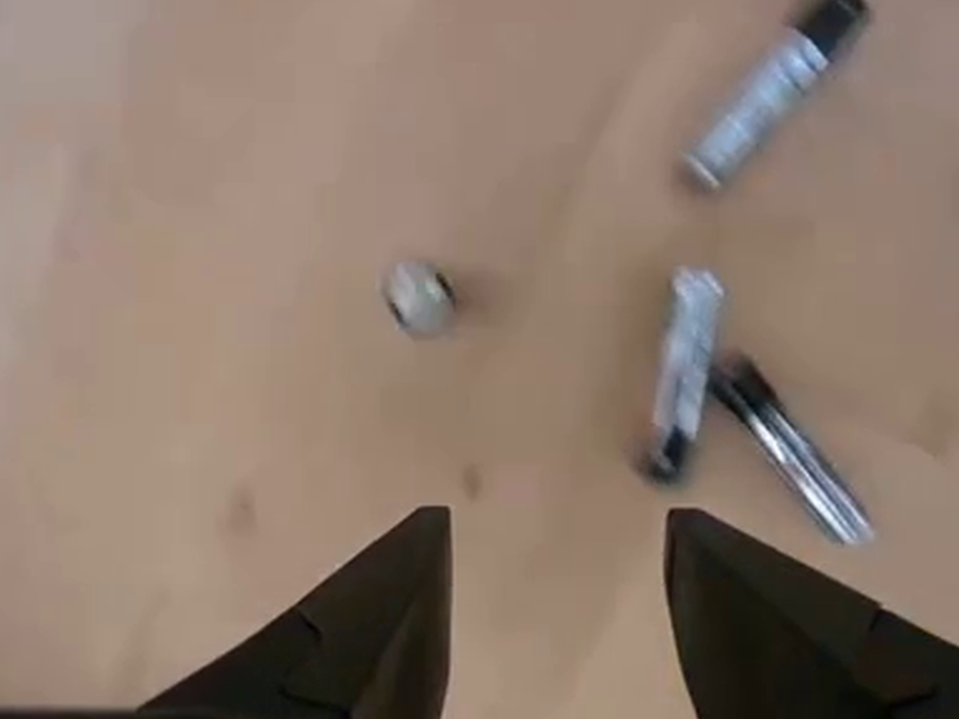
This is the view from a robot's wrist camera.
TCP line-up move for the silvery battery seen at x=827, y=28	5.0cm to the right, then 6.9cm up.
forward distance from the fingertips along the gripper's pointing direction to the silvery battery seen at x=827, y=28	6.7cm.
